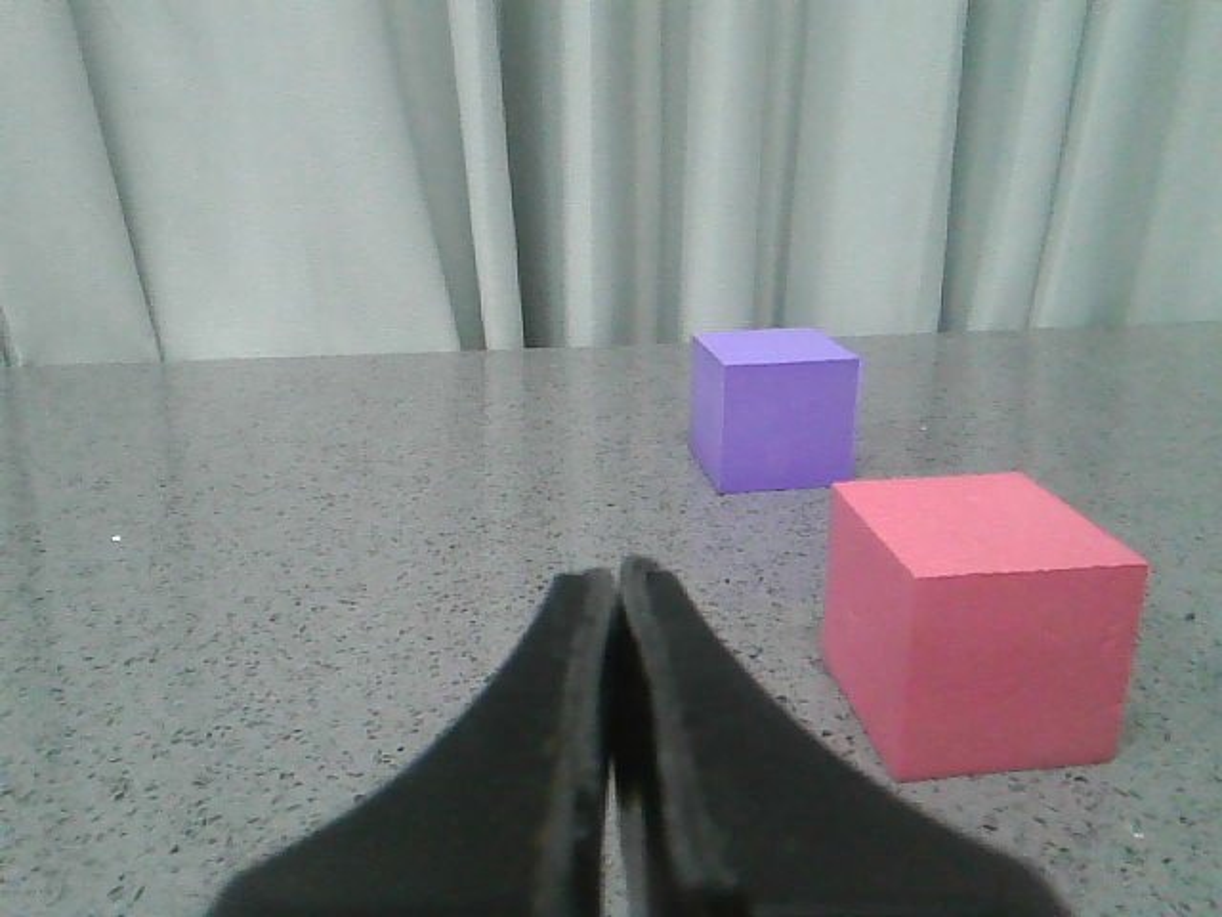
Prompt: Packing a shelf left to right in the order shown in the photo, does the pink-red cube near (982, 606) go in before or after the purple cube near (774, 390)?
Response: after

Prompt: If this photo were rotated 90 degrees clockwise, would the purple cube near (774, 390) end up above or below the pink-red cube near (982, 606)?
Response: above

Prompt: Viewing this photo on a small screen that starts at the top and scrolls down, which of the purple cube near (774, 390) or the pink-red cube near (982, 606) comes into view first?
Response: the purple cube

